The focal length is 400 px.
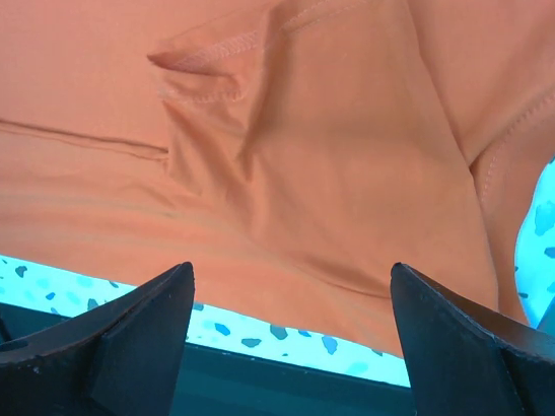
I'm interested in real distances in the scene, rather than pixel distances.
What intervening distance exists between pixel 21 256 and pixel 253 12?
0.982 ft

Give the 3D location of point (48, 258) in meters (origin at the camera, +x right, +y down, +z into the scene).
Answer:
(-0.198, 0.044, 0.349)

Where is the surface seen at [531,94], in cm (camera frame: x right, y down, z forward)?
(11.9, -5.3, 18.3)

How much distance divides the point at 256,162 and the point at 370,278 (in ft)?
0.346

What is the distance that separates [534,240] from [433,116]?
0.303 ft

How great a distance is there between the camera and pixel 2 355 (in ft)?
0.218

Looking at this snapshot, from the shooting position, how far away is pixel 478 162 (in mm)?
206

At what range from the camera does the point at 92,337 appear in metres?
0.081

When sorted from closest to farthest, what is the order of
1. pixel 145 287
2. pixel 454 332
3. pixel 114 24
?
pixel 454 332 → pixel 145 287 → pixel 114 24

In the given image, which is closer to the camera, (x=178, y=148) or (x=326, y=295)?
(x=178, y=148)

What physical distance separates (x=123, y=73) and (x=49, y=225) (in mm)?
158

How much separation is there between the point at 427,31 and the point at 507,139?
6.6 cm

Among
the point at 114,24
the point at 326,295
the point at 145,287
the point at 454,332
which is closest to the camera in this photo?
the point at 454,332

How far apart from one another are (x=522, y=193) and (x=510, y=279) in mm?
56

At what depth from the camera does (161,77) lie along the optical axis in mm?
229

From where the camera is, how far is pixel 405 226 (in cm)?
23.4

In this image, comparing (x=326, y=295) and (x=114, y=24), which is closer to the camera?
(x=114, y=24)

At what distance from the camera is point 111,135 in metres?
0.268

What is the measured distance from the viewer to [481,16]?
176mm

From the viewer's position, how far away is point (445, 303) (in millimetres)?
99

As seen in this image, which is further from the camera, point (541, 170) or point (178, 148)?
point (178, 148)

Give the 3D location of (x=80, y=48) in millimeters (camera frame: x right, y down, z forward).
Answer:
(-116, -94, 243)

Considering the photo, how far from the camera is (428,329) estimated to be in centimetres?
10.5
